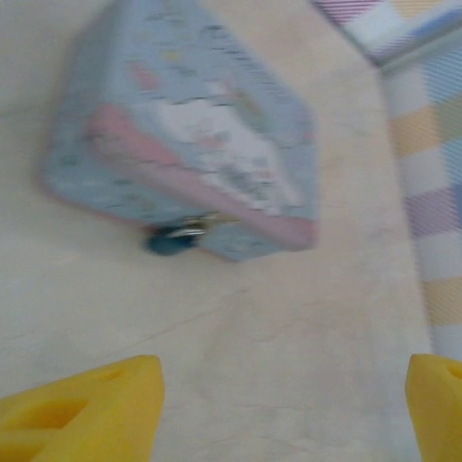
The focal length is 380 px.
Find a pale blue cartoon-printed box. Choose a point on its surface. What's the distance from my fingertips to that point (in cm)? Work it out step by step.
Where the fingertips would meet: pixel (284, 375), depth ≈ 9.3 cm
Pale blue cartoon-printed box: pixel (180, 144), depth ≈ 19.8 cm
Ahead = object depth - fingertip depth = 19.8 - 9.3 = 10.5 cm
Right of the fingertips ≈ -5.4 cm
Down from the fingertips ≈ -8.1 cm
Total distance = √(ahead² + right² + down²) = √(10.5² + (-5.4)² + (-8.1)²) = 14.3 cm
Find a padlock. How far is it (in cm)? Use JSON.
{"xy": [167, 242], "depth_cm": 24.5}
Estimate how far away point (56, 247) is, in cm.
20.9
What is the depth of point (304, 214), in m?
0.28
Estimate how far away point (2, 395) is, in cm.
17.6
